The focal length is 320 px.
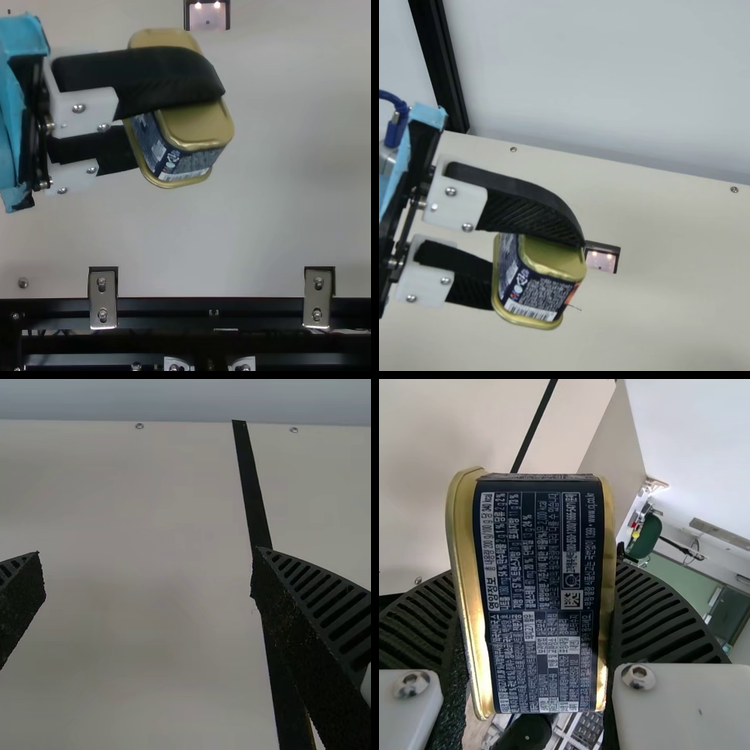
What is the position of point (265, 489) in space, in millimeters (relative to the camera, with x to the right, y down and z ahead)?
(108, -102, 445)

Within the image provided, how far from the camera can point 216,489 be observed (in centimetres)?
44.1

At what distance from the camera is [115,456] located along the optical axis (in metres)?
0.480

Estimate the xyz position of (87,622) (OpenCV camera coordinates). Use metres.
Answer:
(-0.096, 0.057, 0.310)

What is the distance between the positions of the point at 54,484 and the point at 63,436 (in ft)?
0.415

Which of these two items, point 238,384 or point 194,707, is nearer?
point 194,707

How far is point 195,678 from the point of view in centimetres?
28.3

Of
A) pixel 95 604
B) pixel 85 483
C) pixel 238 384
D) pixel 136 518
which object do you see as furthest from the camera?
pixel 238 384

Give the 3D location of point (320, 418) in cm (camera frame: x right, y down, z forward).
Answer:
(24.5, -26.7, 59.2)

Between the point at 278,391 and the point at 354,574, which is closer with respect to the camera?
the point at 354,574

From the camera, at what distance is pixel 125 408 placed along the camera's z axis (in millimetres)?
575

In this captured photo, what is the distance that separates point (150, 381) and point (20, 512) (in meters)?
0.324

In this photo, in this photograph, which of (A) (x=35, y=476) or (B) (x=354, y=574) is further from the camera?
(A) (x=35, y=476)

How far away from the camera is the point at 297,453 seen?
502 millimetres

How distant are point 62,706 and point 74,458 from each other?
355mm

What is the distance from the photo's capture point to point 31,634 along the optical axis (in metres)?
0.298

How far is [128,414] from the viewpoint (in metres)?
0.583

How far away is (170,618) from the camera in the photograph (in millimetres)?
317

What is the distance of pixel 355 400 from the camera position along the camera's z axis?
1.872 ft

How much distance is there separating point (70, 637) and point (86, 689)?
0.053 m

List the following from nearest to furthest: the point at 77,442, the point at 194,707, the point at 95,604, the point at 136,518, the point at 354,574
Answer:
the point at 194,707 < the point at 95,604 < the point at 354,574 < the point at 136,518 < the point at 77,442

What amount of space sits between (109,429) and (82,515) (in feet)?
0.672

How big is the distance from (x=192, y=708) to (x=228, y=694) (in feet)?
0.106
